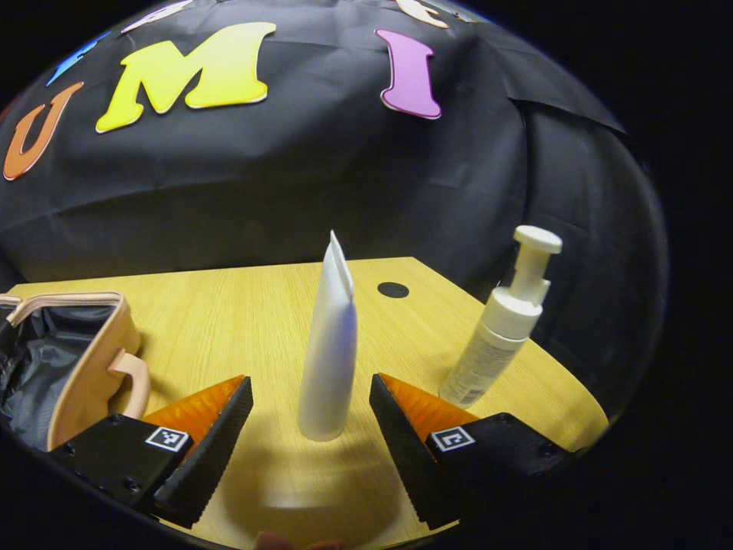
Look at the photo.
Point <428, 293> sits 39.2 centimeters from the camera.
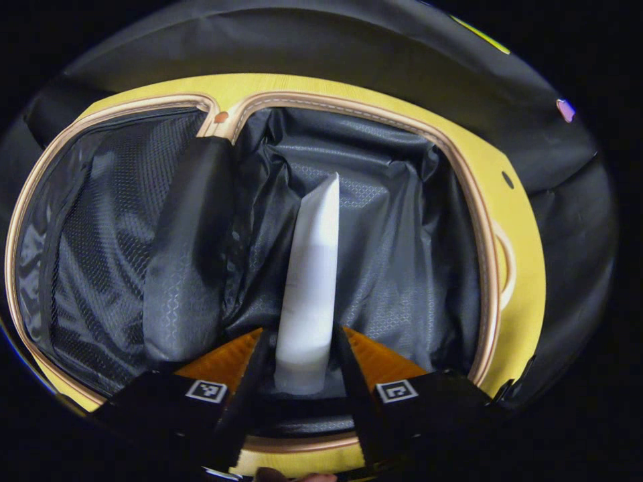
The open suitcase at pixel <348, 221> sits 18.3 centimeters from the camera.
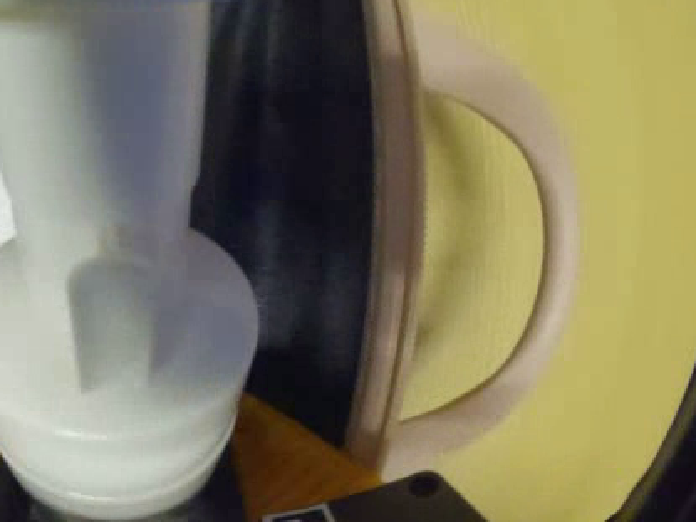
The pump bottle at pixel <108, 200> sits 5.5 centimeters from the camera.
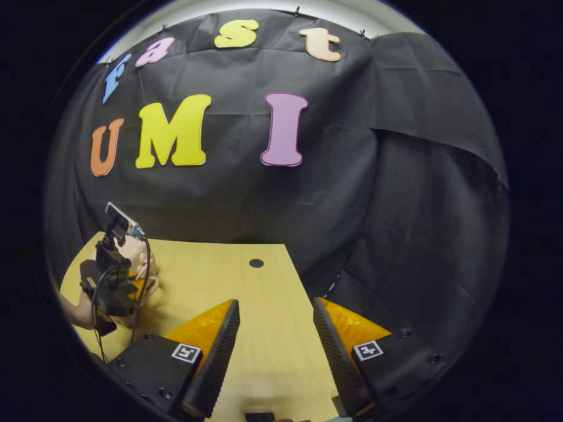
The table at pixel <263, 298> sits 56.6 centimeters from the camera.
